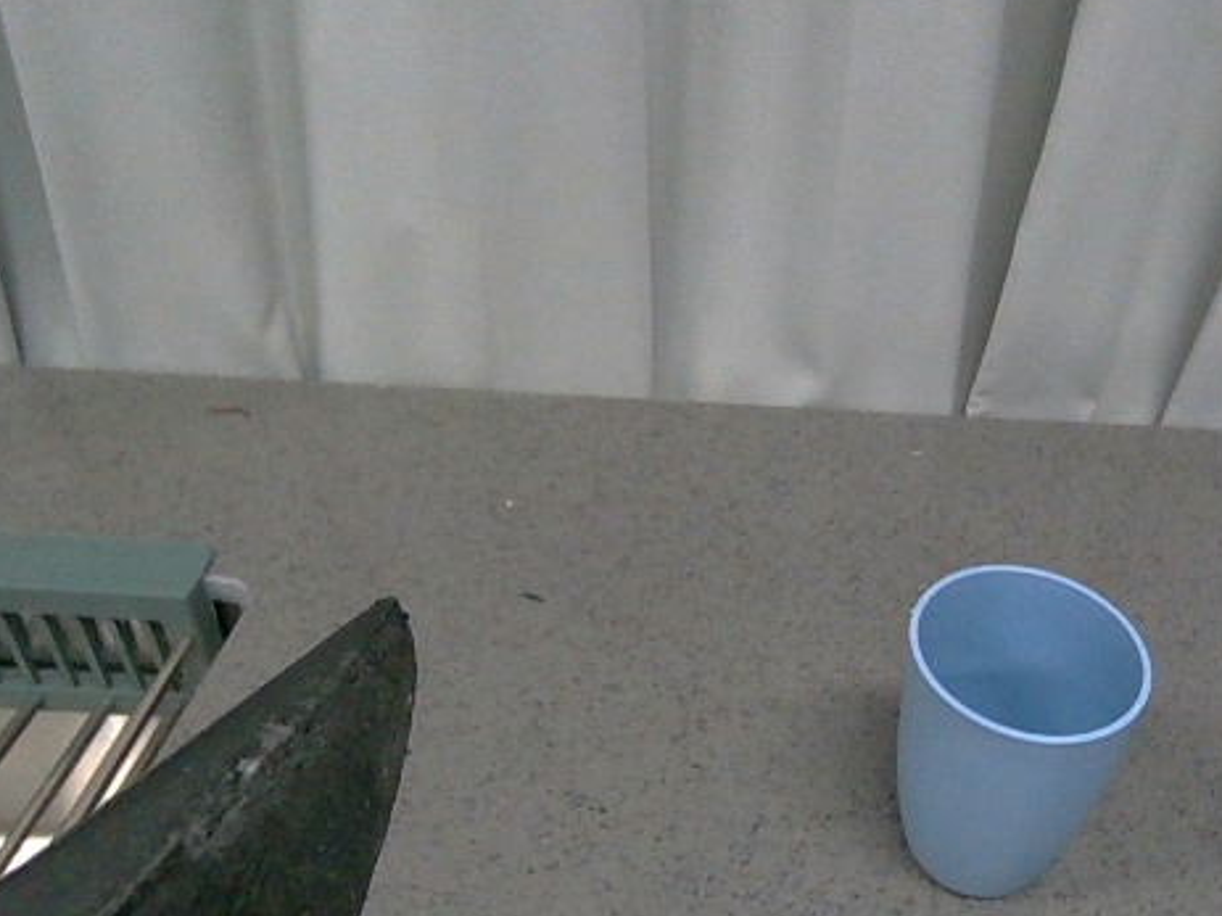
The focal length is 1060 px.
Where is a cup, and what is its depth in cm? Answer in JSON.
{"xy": [1028, 679], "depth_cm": 39.8}
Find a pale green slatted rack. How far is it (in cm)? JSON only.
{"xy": [30, 626], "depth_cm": 48.8}
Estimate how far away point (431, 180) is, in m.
0.581
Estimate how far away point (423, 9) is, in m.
0.530
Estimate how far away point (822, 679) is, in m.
0.473
